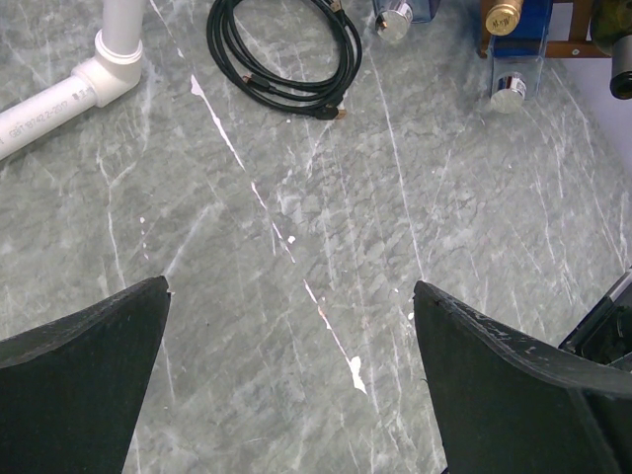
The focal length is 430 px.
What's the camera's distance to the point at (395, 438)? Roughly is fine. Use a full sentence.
In camera coordinates, the point at (395, 438) has a depth of 380 mm.

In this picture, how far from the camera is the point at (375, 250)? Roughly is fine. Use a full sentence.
The point at (375, 250) lies at roughly 427 mm from the camera.

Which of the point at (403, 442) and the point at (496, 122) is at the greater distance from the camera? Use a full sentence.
From the camera's viewpoint, the farther of the point at (403, 442) and the point at (496, 122) is the point at (496, 122).

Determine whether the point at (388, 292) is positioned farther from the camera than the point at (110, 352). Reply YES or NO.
YES

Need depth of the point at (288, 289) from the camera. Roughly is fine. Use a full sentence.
The camera is separated from the point at (288, 289) by 374 mm.

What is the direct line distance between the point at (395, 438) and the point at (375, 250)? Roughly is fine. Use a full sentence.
distance from the point at (395, 438) to the point at (375, 250) is roughly 174 mm

